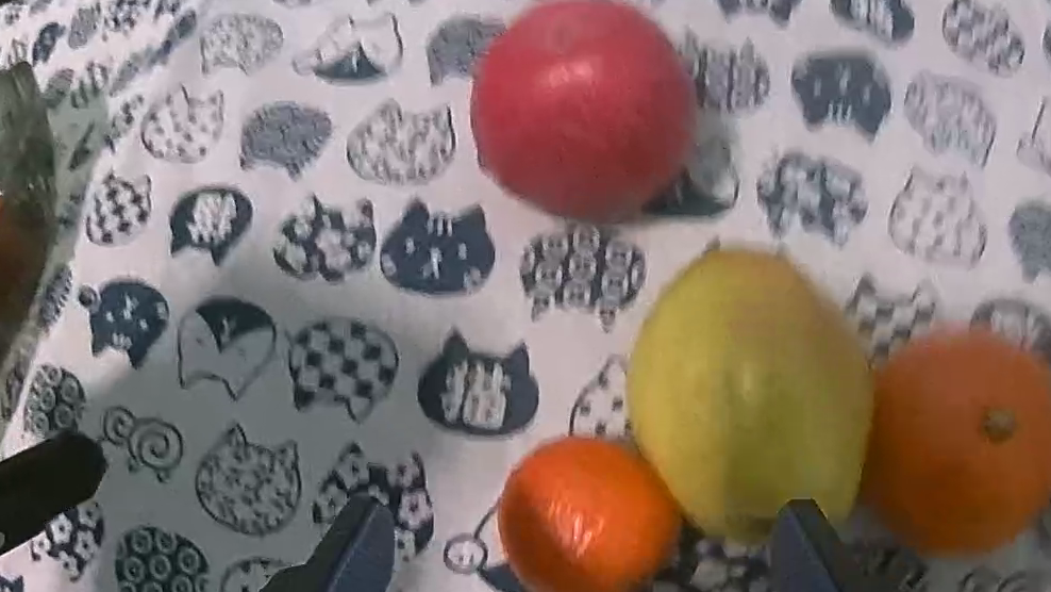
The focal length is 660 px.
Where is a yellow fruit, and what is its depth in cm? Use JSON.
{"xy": [751, 378], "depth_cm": 13.8}
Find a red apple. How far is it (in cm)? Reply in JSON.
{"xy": [585, 95], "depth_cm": 17.1}
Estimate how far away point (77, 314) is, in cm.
21.1
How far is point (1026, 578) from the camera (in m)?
0.17
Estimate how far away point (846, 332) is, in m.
0.15
